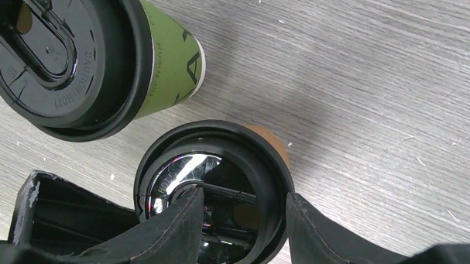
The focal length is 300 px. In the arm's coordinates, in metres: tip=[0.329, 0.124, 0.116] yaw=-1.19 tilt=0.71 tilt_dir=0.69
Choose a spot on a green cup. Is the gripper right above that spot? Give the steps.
Green cup: at (114, 62)
Where the gripper would land: (243, 198)
Error right in the image ≈ -0.056 m
Error up in the image ≈ 0.064 m
Image right, in the arm's axes = (cos(yaw), sin(yaw)) = (cos(-1.19), sin(-1.19)) = (0.372, -0.928)
Image up, in the arm's axes = (-sin(yaw), cos(yaw)) = (0.928, 0.372)
Move = error right × image right + error up × image up = -0.056 × (0.372, -0.928) + 0.064 × (0.928, 0.372) = (0.039, 0.076) m
Target = tip + move = (0.329, 0.124) + (0.039, 0.076) = (0.368, 0.200) m
Length of the move = √(0.039² + 0.076²) = 0.085 m
Lined up (within 0.02 m)? 0.085 ≥ 0.02, so no
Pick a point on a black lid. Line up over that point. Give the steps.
Black lid: at (221, 156)
Where the gripper would land: (243, 198)
Error right in the image ≈ -0.011 m
Error up in the image ≈ 0.021 m
Image right, in the arm's axes = (cos(yaw), sin(yaw)) = (cos(-1.19), sin(-1.19)) = (0.372, -0.928)
Image up, in the arm's axes = (-sin(yaw), cos(yaw)) = (0.928, 0.372)
Move = error right × image right + error up × image up = -0.011 × (0.372, -0.928) + 0.021 × (0.928, 0.372) = (0.015, 0.018) m
Target = tip + move = (0.329, 0.124) + (0.015, 0.018) = (0.344, 0.142) m
Length of the move = √(0.015² + 0.018²) = 0.023 m
Lined up already (within 0.02 m)? 0.023 ≥ 0.02, so no
